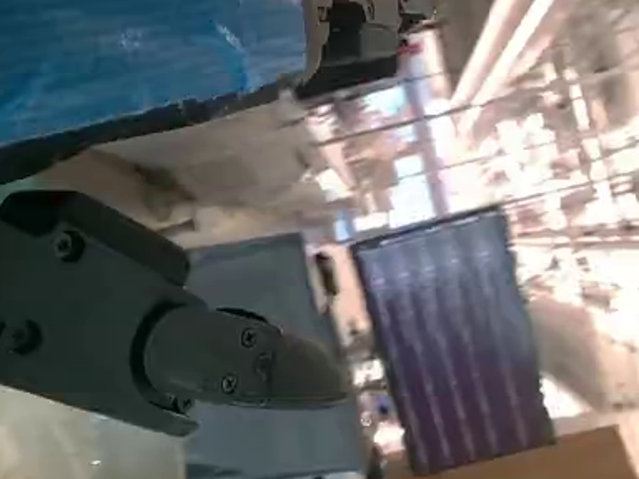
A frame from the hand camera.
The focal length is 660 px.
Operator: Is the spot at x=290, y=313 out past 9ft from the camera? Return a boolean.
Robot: False
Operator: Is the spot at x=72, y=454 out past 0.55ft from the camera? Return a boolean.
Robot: True
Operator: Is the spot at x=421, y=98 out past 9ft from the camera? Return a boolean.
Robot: True
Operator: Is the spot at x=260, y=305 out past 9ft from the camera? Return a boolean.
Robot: False
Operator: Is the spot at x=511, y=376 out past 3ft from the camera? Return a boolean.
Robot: True
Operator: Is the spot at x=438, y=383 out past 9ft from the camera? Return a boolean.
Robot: False
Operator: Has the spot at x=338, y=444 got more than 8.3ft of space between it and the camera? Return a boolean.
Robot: False
